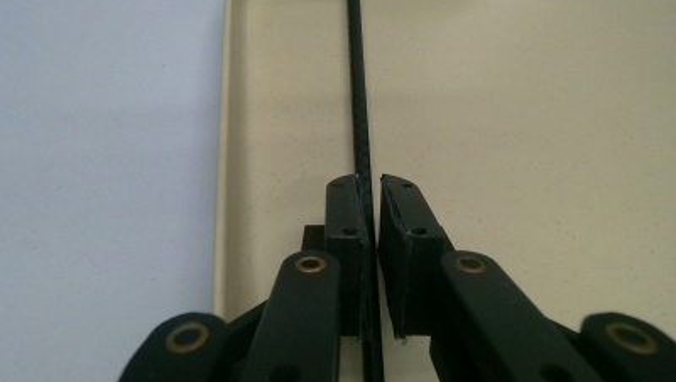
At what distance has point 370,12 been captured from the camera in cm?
17.4

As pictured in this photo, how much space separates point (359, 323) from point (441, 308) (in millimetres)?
18

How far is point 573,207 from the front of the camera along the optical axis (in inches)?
5.08

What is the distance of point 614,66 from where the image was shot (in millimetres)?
168

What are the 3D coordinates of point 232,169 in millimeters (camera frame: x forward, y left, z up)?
(121, 35, 7)

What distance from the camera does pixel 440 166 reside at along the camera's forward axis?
0.435ft

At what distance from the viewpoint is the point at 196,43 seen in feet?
0.521

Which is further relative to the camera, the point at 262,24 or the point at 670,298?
the point at 262,24

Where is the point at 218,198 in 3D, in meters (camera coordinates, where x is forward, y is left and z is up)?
(0.111, 0.036, -0.002)

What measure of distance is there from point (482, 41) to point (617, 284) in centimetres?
11.4

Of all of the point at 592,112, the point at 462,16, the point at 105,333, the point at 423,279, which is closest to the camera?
the point at 423,279

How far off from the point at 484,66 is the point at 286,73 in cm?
8.7

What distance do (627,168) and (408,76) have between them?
0.091 m

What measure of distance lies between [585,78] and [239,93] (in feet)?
0.493

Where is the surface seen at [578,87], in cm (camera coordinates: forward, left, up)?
(16.0, -10.5, 4.5)

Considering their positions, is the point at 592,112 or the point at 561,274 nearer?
the point at 561,274

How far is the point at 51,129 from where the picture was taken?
0.131m

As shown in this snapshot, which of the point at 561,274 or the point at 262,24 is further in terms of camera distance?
the point at 262,24

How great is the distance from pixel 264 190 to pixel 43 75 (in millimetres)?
107

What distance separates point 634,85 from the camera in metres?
0.163

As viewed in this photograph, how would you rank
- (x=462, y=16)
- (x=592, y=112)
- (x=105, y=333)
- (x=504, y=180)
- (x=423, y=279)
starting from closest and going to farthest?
(x=423, y=279), (x=105, y=333), (x=504, y=180), (x=592, y=112), (x=462, y=16)

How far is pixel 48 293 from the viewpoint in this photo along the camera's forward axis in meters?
0.103

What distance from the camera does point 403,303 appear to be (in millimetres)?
76
